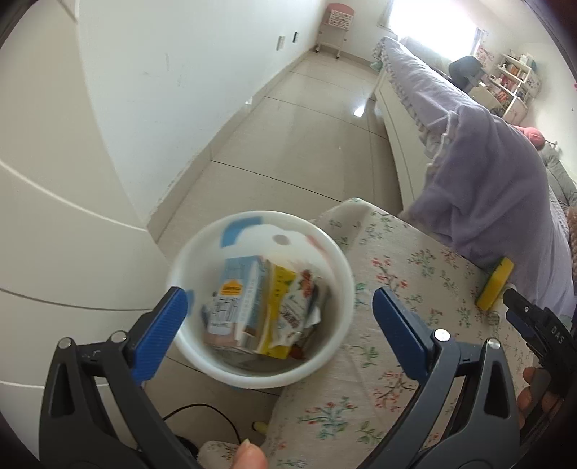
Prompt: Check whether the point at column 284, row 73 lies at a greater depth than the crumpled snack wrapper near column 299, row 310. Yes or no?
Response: yes

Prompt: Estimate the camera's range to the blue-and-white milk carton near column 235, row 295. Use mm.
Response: 243

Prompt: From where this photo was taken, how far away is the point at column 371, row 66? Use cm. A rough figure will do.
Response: 118

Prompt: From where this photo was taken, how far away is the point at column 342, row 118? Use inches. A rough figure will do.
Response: 42

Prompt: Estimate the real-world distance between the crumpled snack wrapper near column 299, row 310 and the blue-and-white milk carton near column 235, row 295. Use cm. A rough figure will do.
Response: 8

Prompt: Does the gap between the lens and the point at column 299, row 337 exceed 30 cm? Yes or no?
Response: no

